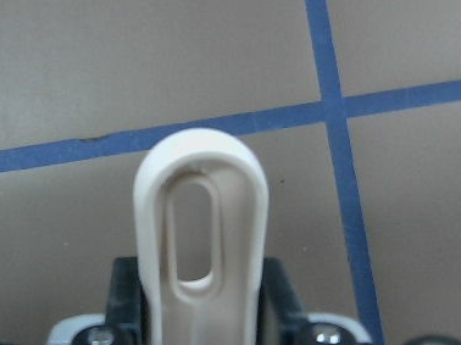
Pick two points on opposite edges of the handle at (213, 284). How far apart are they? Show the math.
Real span: about 3.0 cm
Opposite edges: (142, 284), (259, 284)
Span in the image = 259 - 142 = 117 px
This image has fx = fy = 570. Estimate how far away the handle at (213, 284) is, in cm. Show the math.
Distance from the camera = focal length * real span / span in the image = 570 * 3.0 / 117 = 14.6 cm
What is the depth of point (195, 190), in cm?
25.1
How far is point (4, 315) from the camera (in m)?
0.26
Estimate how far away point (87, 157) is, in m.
0.26
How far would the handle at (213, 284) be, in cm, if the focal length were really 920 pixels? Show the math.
Distance from the camera = focal length * real span / span in the image = 920 * 3.0 / 117 = 23.6 cm
